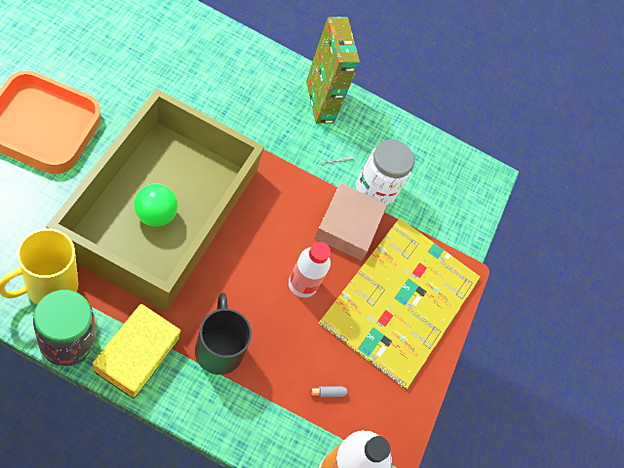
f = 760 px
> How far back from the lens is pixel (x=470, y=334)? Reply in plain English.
It's about 214.8 cm away.
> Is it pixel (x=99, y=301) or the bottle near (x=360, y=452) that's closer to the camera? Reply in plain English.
the bottle near (x=360, y=452)
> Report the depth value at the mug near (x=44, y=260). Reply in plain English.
The camera is 111.5 cm from the mug near (x=44, y=260).
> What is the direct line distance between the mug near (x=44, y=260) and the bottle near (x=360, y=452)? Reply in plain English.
approx 53.9 cm
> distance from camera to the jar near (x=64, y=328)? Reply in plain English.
Approximately 98.6 cm.
